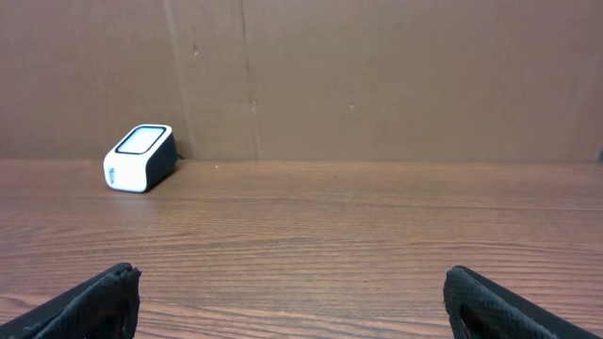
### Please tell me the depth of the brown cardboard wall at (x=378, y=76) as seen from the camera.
561 millimeters

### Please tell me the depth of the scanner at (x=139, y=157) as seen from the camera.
527 millimeters

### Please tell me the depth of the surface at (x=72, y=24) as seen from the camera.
581 millimeters

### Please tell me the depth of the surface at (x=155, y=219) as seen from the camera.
462 millimeters

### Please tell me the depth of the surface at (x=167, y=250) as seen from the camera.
397 millimeters

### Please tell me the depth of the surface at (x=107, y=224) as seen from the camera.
457 millimeters

